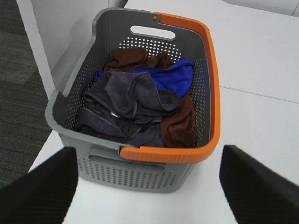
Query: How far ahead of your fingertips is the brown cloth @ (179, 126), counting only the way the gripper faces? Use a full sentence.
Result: Along where the gripper points, the separation between its tips and the brown cloth @ (179, 126) is 0.300 m.
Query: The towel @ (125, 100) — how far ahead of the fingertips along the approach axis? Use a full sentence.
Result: Along the tool axis, the towel @ (125, 100) sits beyond the tool tip by 0.370 m.
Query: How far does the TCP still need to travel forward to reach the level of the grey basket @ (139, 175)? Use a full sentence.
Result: Only counting the approach direction, the grey basket @ (139, 175) is forward of the fingertip plane by 0.221 m.
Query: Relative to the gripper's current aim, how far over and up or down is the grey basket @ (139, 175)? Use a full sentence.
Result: The planar move that aligns the end effector with the grey basket @ (139, 175) is 0.011 m to the left and 0.184 m down.
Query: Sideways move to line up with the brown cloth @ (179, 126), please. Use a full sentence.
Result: Centering the tool tip on the brown cloth @ (179, 126) calls for a sideways translation of 0.065 m to the right.
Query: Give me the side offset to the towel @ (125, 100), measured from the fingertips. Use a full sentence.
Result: To line the gripper up with the towel @ (125, 100), it needs to move 0.044 m to the left.
